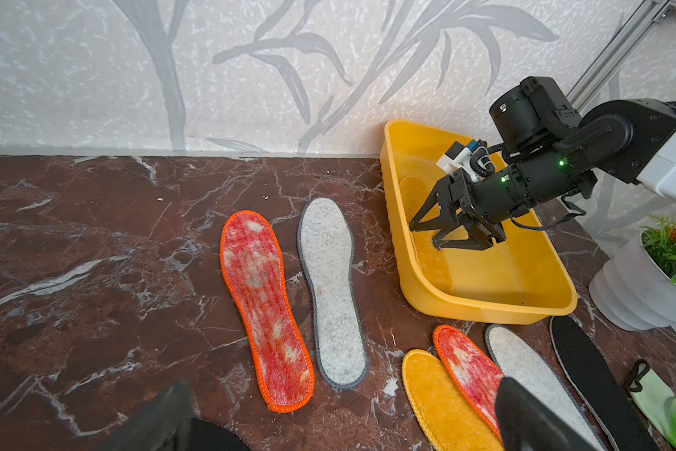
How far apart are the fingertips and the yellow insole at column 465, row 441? About 30.3 centimeters from the yellow insole at column 465, row 441.
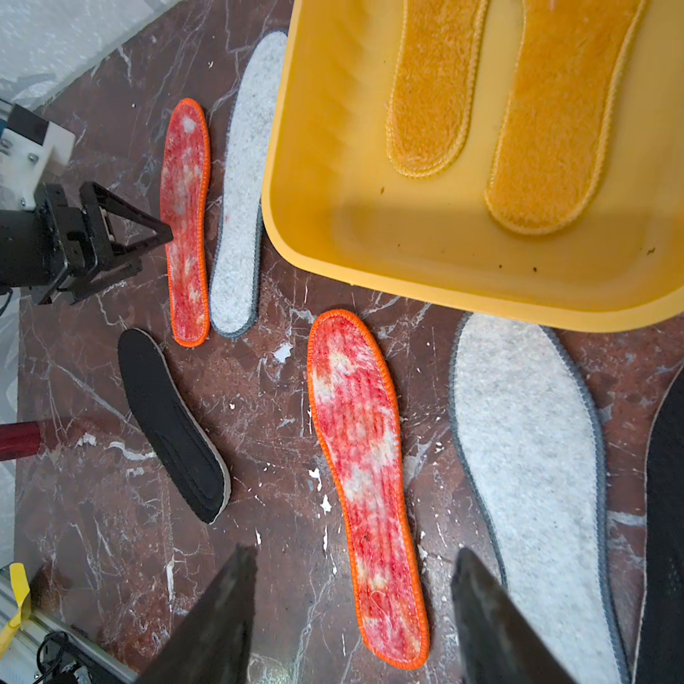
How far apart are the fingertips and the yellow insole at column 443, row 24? About 30.3 centimeters from the yellow insole at column 443, row 24.
